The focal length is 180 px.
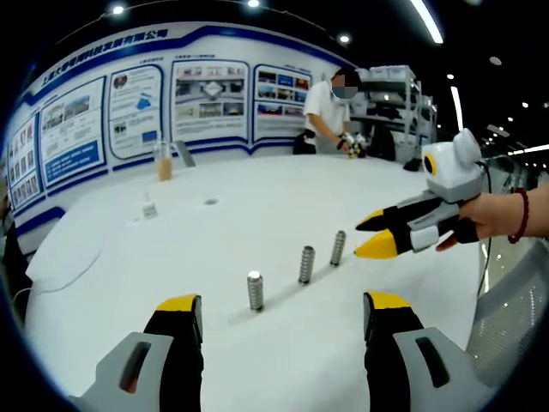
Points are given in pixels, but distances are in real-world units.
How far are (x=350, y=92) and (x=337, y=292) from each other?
146.8 cm

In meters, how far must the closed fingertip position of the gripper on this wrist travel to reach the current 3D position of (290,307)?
0.10

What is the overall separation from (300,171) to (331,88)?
0.99 metres

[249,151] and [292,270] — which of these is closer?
[292,270]

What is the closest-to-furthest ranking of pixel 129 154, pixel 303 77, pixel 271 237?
pixel 271 237
pixel 129 154
pixel 303 77

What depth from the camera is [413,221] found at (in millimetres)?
160

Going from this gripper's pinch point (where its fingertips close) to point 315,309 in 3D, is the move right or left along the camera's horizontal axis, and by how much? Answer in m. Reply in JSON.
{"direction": "right", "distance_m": 0.040}

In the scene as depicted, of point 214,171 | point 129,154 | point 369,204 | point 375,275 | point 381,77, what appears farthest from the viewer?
point 381,77

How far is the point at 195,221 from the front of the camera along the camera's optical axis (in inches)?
14.79

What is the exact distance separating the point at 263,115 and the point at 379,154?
1.61m

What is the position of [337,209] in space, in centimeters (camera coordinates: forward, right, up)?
(44.6, 14.8, 0.1)

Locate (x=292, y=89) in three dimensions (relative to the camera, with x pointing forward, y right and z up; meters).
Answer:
(2.190, 0.186, 1.725)

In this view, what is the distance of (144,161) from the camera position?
1.60 meters

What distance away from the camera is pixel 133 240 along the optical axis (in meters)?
0.29

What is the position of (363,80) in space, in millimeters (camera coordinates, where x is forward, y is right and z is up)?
(1825, 1153, 1782)

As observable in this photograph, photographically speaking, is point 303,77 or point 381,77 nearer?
point 381,77

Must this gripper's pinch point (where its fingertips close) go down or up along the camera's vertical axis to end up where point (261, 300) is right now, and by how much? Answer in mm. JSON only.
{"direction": "down", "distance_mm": 42}

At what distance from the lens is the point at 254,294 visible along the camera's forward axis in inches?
6.81

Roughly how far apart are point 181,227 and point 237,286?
207mm

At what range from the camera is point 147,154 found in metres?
1.58

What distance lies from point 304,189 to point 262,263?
0.37m

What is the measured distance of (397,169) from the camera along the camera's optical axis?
1.11m

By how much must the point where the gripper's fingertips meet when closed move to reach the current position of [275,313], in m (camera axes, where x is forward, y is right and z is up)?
(0.071, -0.007, -0.061)

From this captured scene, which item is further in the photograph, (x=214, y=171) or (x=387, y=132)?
(x=387, y=132)

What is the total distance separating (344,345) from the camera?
0.470ft

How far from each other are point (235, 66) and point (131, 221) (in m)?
2.22

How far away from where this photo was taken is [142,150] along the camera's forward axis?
5.027ft
